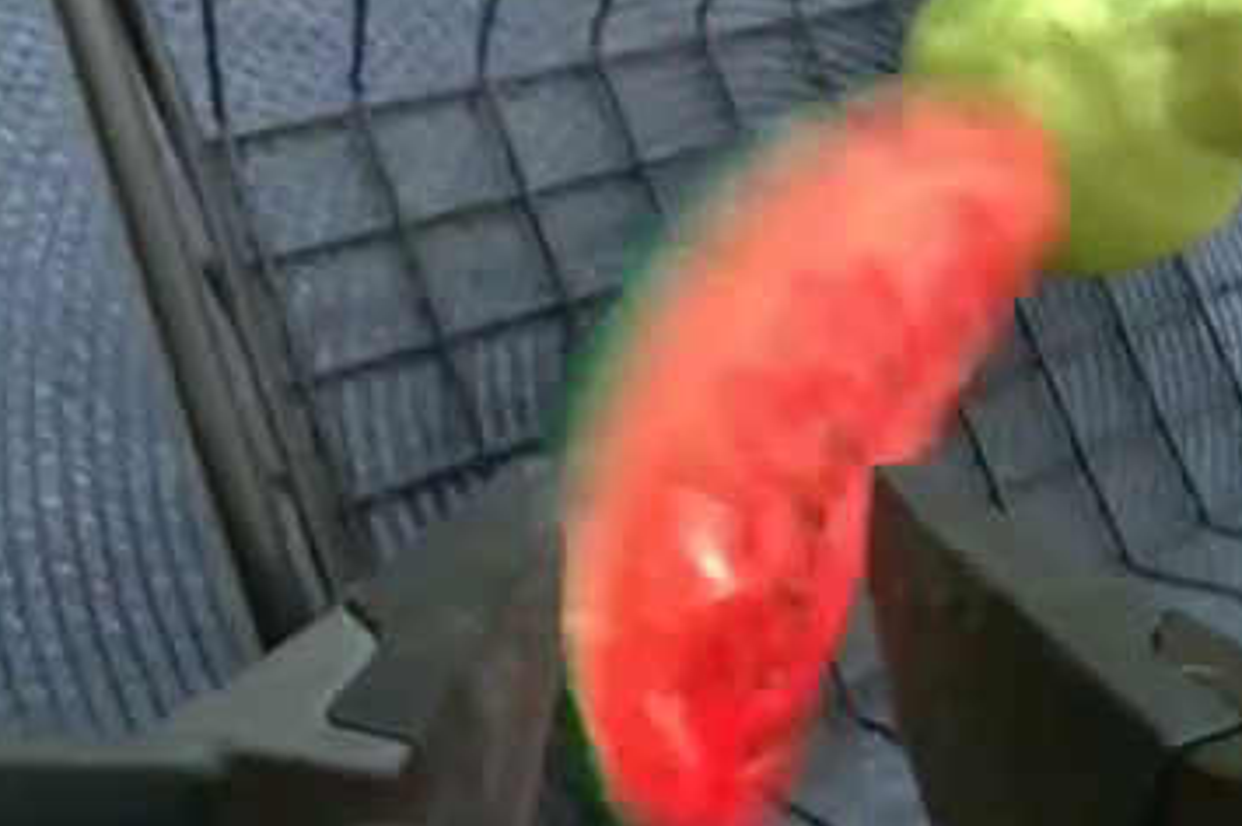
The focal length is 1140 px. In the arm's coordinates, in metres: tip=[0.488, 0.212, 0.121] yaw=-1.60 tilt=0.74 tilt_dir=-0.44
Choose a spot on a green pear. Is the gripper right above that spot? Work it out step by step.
Green pear: pixel (1177, 54)
Going straight down, the gripper lands at: (461, 604)
Gap right in the image ≈ 0.120 m
Gap up in the image ≈ 0.103 m
Image right, in the arm's axes = (cos(yaw), sin(yaw)) = (cos(-1.60), sin(-1.60)) = (-0.029, -1.000)
Image up, in the arm's axes = (-sin(yaw), cos(yaw)) = (1.000, -0.029)
Move = gap right × image right + gap up × image up = 0.120 × (-0.029, -1.000) + 0.103 × (1.000, -0.029) = (0.100, -0.123) m
New position = tip + move = (0.488, 0.212) + (0.100, -0.123) = (0.588, 0.089) m
Distance to move = √(0.100² + (-0.123)²) = 0.159 m
Lined up (within 0.02 m)? 0.159 ≥ 0.02, so no
